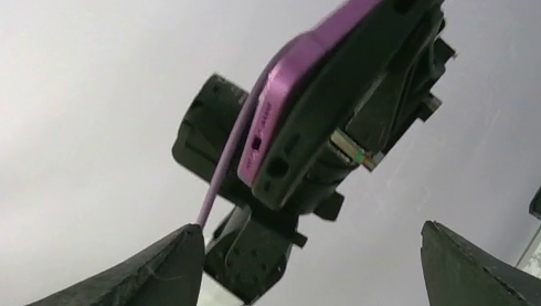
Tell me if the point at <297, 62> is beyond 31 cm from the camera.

nope

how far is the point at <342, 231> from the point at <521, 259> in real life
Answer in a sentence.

My estimate is 27.9 cm.

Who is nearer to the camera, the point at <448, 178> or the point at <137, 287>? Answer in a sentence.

It looks like the point at <137, 287> is nearer.

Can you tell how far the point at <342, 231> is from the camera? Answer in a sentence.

It's about 77.1 cm away.

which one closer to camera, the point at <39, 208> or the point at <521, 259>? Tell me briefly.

Looks like the point at <521, 259>.

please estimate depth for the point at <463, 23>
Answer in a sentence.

It's 72.5 cm away.

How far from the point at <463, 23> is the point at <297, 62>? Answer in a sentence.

My estimate is 68.6 cm.

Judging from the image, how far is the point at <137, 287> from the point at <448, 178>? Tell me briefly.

About 72.6 cm, straight-line.

